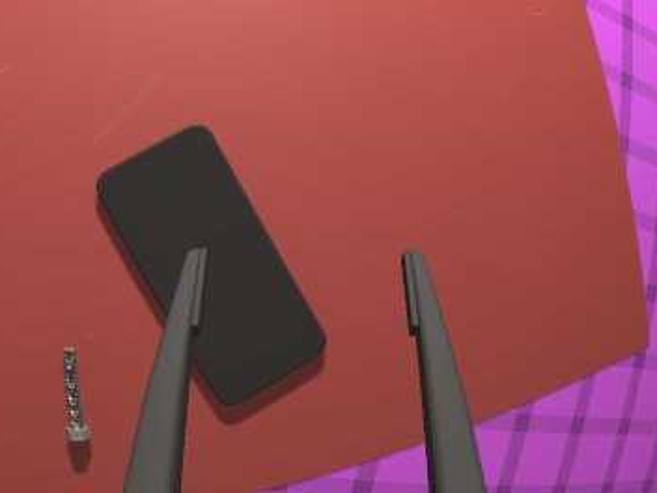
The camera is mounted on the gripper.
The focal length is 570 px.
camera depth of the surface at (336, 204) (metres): 0.345
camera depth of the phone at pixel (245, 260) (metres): 0.321
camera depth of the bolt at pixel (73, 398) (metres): 0.292
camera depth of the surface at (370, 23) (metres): 0.352
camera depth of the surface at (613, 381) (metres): 0.412
